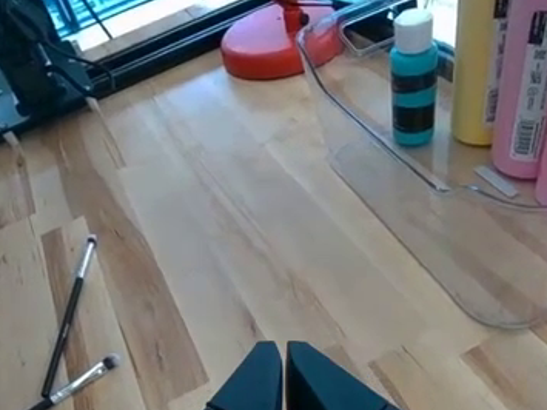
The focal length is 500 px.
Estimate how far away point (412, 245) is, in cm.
34.6
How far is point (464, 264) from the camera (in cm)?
32.5
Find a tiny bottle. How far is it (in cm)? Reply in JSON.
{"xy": [413, 56], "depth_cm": 36.2}
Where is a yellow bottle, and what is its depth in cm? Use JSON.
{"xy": [486, 67], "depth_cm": 34.8}
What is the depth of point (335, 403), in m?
0.073
